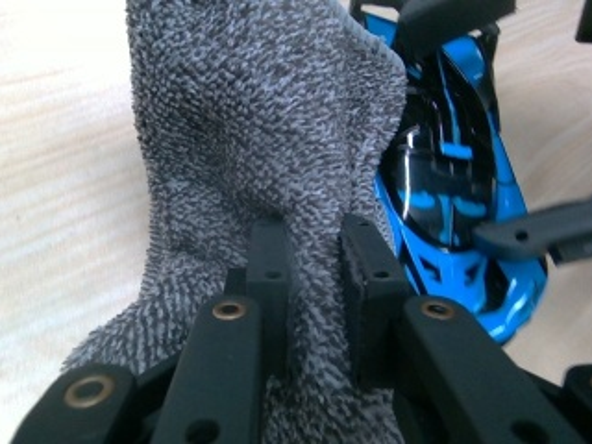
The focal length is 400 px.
The straight-line distance between the cloth @ <269, 158> and point <544, 246> is 8.1 cm.
The picture puts the cloth @ <269, 158> at a depth of 8.7 cm.
The distance from point <250, 115> to point <97, 82> is 10.5 cm.
Going straight from point <206, 26> to point <433, 71> covers 10.6 cm.
Ranking point <206, 26> and point <433, 71> by depth, the farther comes out as point <433, 71>.
Seen from the camera, point <530, 58> lies at a depth of 24.1 cm.
